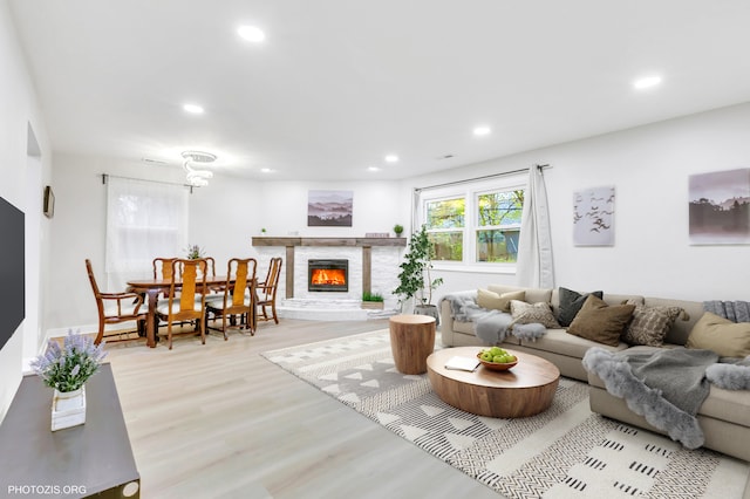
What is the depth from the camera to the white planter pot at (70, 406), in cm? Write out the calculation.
Opposite edges: (57, 390), (57, 431)
Actual size across the line of sight ≈ 16.6 cm
Size in the image = 431 - 390 = 41 px
Focal length ≈ 360 px
Depth = focal length * actual size / size in the image = 360 * 16.6 / 41 = 145.8 cm
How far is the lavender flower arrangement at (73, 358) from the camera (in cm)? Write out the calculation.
Opposite edges: (89, 336), (48, 386)
Actual size across the line of sight ≈ 28.1 cm
Size in the image = sqrt((89 - 48)^2 + (386 - 336)^2) = 65 px
Depth = focal length * actual size / size in the image = 360 * 28.1 / 65 = 155.6 cm
